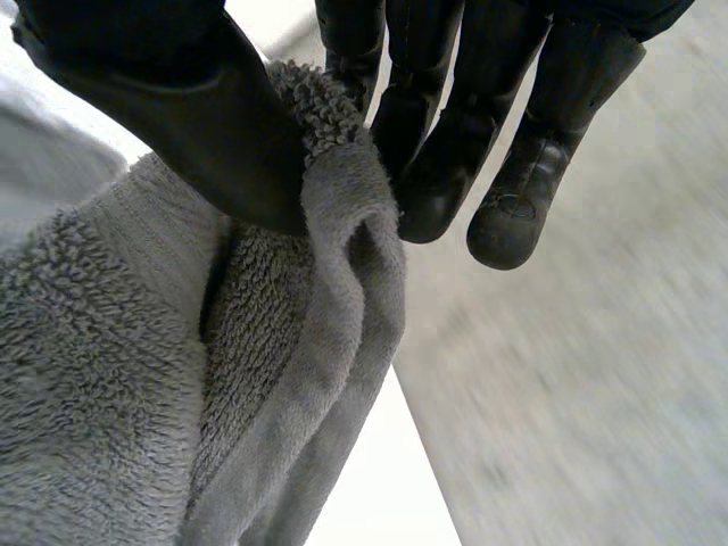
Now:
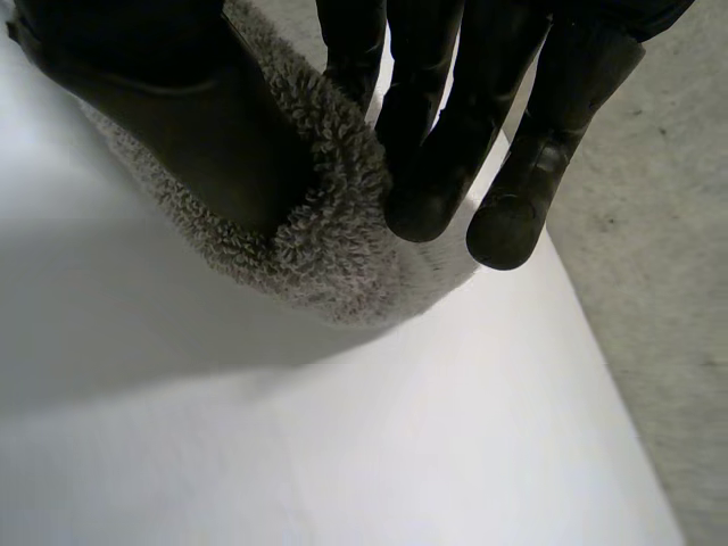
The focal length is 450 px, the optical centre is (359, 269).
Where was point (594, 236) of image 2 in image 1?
[485, 491]
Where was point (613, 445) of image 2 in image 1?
out of view
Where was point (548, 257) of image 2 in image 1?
[435, 521]
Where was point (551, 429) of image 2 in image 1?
out of view
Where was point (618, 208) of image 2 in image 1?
[508, 462]
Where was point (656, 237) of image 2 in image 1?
[550, 502]
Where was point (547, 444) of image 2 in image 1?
out of view
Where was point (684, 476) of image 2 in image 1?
out of view
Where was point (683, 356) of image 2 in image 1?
out of view
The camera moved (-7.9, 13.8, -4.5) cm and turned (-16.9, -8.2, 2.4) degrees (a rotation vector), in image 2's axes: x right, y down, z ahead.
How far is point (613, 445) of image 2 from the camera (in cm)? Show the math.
In image 1: out of view, so can't triangulate
Estimated depth ≈ 50.9 cm
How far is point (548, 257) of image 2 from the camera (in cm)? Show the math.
In image 1: (435, 521)
Lens distortion: small
With the camera's turn undone = (435, 521) rotated by (16.9, 8.2, -2.4) degrees = (499, 369)
Shift in y = 369 - 257 = 112 px
Pixels from centre = 369 - 269 = 100 px
Depth = (focal length * move down - pixels from centre * move ahead) / shift = (450 * 13.8 - 100 * (-4.5)) / 112 = (6210 - (-450)) / 112 = 6660 / 112 = 59.5 cm
